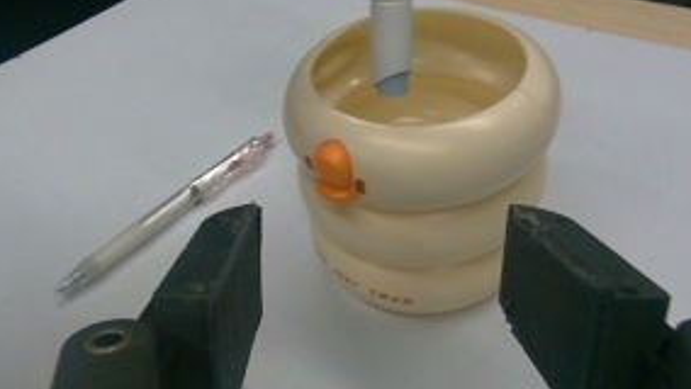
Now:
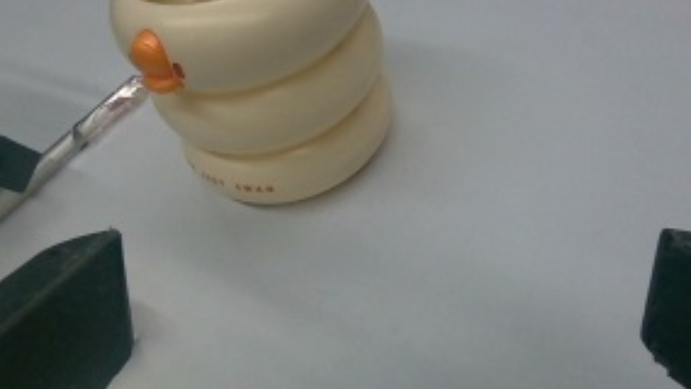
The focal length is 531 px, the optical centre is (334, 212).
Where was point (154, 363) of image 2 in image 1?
out of view
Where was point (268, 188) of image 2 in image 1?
[404, 299]
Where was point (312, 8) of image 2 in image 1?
[507, 145]
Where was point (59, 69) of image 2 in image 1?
[175, 113]
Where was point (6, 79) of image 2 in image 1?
[122, 113]
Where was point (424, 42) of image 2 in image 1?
[558, 153]
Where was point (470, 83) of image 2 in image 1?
[610, 210]
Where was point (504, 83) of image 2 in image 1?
[648, 217]
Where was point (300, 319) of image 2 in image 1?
out of view
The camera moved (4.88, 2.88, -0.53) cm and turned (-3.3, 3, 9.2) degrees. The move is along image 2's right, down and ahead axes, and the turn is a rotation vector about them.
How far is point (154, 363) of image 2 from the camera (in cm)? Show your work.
Same point in image 1: out of view, so can't triangulate
Depth ≈ 20.6 cm
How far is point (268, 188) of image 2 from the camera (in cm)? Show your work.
Same point in image 1: (404, 299)
Lens distortion: small
Without the rotation = (404, 299) rotated by (3.3, -3, -9.2) degrees = (386, 258)
Parallax in x = 386 - 268 = 118 px
Pixels from centre = 386 - 334 = 52 px
Depth = (focal length × move right - pixels from centre × move ahead) / parallax = (531 × 4.88 - 52 × (-0.53)) / 118 = (2591.28 - (-27.56)) / 118 = 2618.84 / 118 = 22.2 cm
